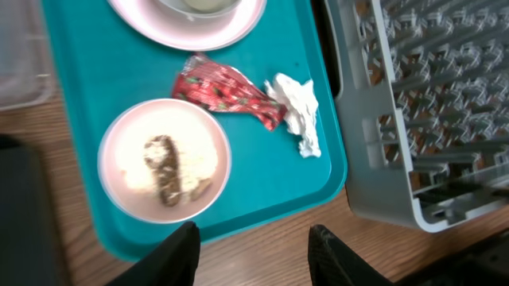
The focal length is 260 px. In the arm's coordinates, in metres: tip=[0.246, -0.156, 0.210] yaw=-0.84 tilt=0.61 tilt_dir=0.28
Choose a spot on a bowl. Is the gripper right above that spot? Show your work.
Bowl: at (140, 205)
Spot straight below the gripper: (202, 188)
Error right in the picture ≈ -0.061 m
Error up in the picture ≈ -0.015 m
Picture right, in the arm's axes = (cos(yaw), sin(yaw)) = (cos(-0.84), sin(-0.84)) = (0.667, -0.745)
Picture up, in the arm's axes = (-sin(yaw), cos(yaw)) = (0.745, 0.667)
Move = error right × picture right + error up × picture up = -0.061 × (0.667, -0.745) + (-0.015) × (0.745, 0.667) = (-0.052, 0.035) m
New position = tip + move = (0.246, -0.156) + (-0.052, 0.035) = (0.194, -0.121) m
Distance to move = √((-0.052)² + 0.035²) = 0.063 m
Lined up (within 0.02 m)? 0.063 ≥ 0.02, so no
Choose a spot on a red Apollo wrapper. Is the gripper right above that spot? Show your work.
Red Apollo wrapper: at (212, 86)
Spot straight below the gripper: (202, 188)
Error right in the picture ≈ 0.007 m
Error up in the picture ≈ 0.112 m
Picture right, in the arm's axes = (cos(yaw), sin(yaw)) = (cos(-0.84), sin(-0.84)) = (0.667, -0.745)
Picture up, in the arm's axes = (-sin(yaw), cos(yaw)) = (0.745, 0.667)
Move = error right × picture right + error up × picture up = 0.007 × (0.667, -0.745) + 0.112 × (0.745, 0.667) = (0.088, 0.069) m
New position = tip + move = (0.246, -0.156) + (0.088, 0.069) = (0.334, -0.087) m
Distance to move = √(0.088² + 0.069²) = 0.112 m
Lined up (within 0.02 m)? 0.112 ≥ 0.02, so no
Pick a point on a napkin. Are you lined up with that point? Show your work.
Napkin: at (294, 94)
Spot straight below the gripper: (202, 188)
Error right in the picture ≈ 0.099 m
Error up in the picture ≈ 0.106 m
Picture right, in the arm's axes = (cos(yaw), sin(yaw)) = (cos(-0.84), sin(-0.84)) = (0.667, -0.745)
Picture up, in the arm's axes = (-sin(yaw), cos(yaw)) = (0.745, 0.667)
Move = error right × picture right + error up × picture up = 0.099 × (0.667, -0.745) + 0.106 × (0.745, 0.667) = (0.145, -0.003) m
New position = tip + move = (0.246, -0.156) + (0.145, -0.003) = (0.391, -0.159) m
Distance to move = √(0.145² + (-0.003)²) = 0.145 m
Lined up (within 0.02 m)? 0.145 ≥ 0.02, so no
